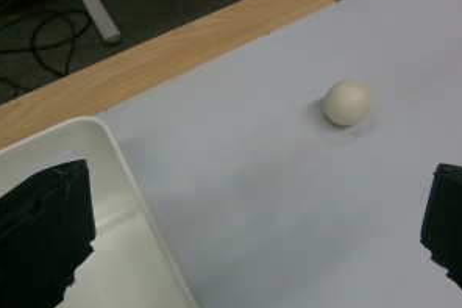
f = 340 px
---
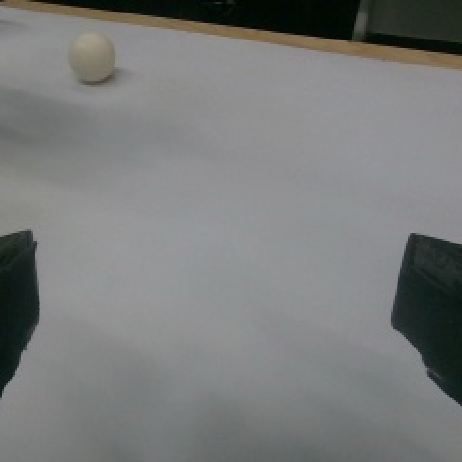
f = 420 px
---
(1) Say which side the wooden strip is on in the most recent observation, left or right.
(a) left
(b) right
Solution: (b) right
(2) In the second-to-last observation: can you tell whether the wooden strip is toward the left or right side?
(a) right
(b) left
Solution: (b) left
